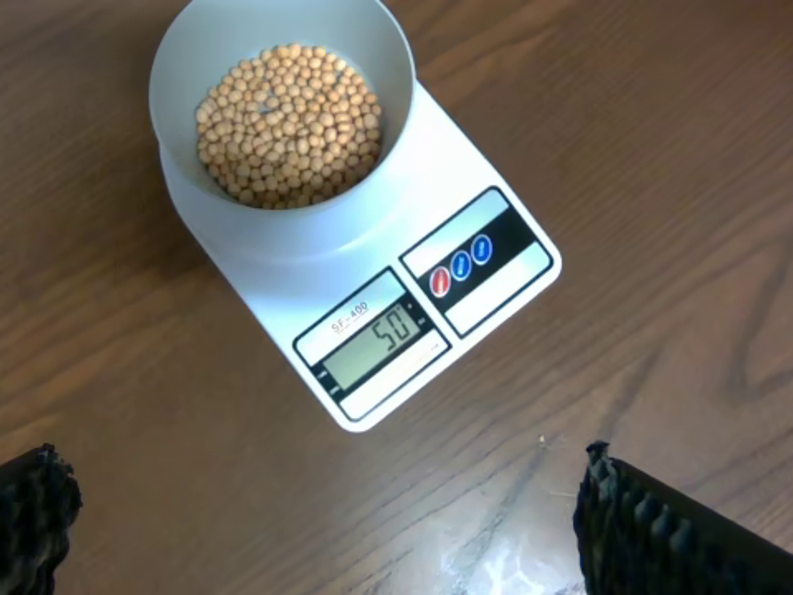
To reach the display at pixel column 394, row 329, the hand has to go right.
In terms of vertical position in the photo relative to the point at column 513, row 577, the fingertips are further up.
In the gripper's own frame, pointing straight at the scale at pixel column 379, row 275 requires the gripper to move down.
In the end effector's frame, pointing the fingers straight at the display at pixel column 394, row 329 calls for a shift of 3.4 centimetres right and 6.9 centimetres down.
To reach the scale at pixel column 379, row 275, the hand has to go right.
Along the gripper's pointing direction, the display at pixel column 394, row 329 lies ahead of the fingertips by 17.9 centimetres.
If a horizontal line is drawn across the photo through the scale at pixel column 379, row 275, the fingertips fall below it.
